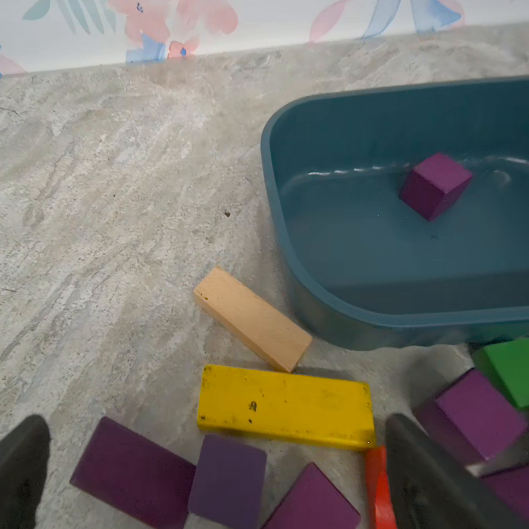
Question: What's the overall length of the yellow block at [301, 409]? I need it in inches. Tell me briefly.
Answer: I'd put the yellow block at [301, 409] at 3.5 inches.

